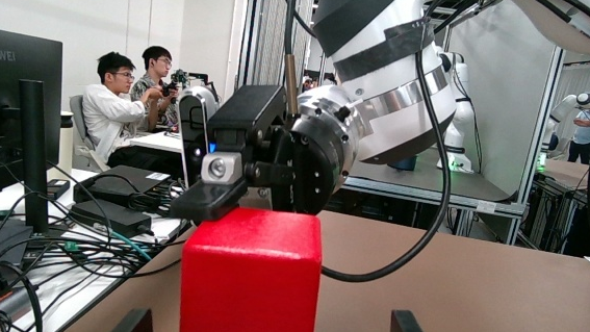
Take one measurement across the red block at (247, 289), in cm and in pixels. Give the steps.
Real span ≈ 7.1 cm
Endpoints: (181, 282), (316, 297)
Span in the image = √((316 − 181)² + (297 − 282)²) = 136 px
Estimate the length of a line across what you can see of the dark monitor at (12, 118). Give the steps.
Real span ≈ 31.3 cm
Endpoints: (12, 33), (12, 183)
Span in the image = 183 − 33 = 150 px
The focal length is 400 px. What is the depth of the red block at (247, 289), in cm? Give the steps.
Distance from the camera = focal length × real span ÷ span in the image = 400 × 7.1 ÷ 136 = 20.9 cm
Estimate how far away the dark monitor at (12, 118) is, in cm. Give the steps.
Distance from the camera = focal length × real span ÷ span in the image = 400 × 31.3 ÷ 150 = 83.5 cm
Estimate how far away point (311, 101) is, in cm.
37.8
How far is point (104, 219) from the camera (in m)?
0.934
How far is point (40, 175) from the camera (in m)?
0.833
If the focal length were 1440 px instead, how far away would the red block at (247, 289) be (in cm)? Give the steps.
Distance from the camera = focal length × real span ÷ span in the image = 1440 × 7.1 ÷ 136 = 75.2 cm
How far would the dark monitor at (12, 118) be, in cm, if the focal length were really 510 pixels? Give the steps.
Distance from the camera = focal length × real span ÷ span in the image = 510 × 31.3 ÷ 150 = 106.4 cm
